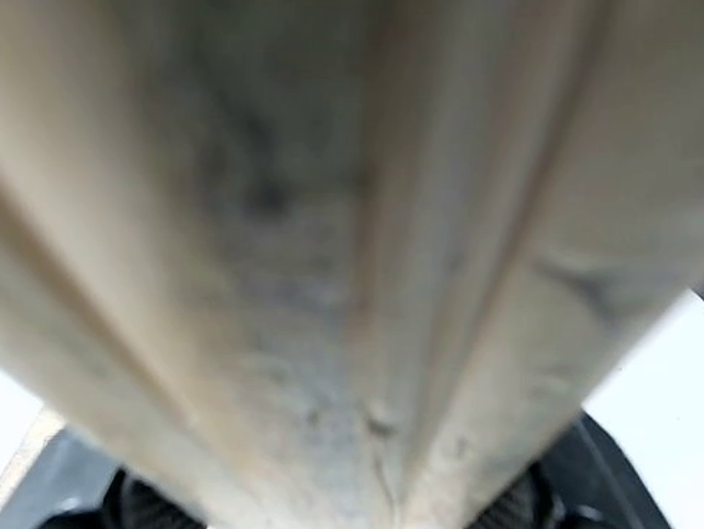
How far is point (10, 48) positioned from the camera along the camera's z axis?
0.032 metres

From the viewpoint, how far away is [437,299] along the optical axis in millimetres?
43

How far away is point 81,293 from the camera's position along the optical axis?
0.045 m

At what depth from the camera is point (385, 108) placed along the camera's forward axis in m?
0.035

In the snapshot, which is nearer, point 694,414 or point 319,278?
point 319,278

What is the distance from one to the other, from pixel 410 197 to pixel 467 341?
1.8 cm

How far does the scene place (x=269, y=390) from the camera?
4.9 centimetres

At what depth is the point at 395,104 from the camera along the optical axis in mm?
35

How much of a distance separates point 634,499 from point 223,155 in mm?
60

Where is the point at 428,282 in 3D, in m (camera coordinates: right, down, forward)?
(0.007, 0.002, 0.042)

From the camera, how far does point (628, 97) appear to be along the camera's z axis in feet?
0.116

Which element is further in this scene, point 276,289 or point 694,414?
point 694,414

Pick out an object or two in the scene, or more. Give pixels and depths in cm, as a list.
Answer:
- held leg (319,213): 3.9 cm

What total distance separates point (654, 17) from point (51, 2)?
0.044m

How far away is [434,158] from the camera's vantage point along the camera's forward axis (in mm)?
37

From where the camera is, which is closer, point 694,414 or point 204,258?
point 204,258

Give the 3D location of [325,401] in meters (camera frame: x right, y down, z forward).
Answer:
(-0.003, 0.016, 0.050)
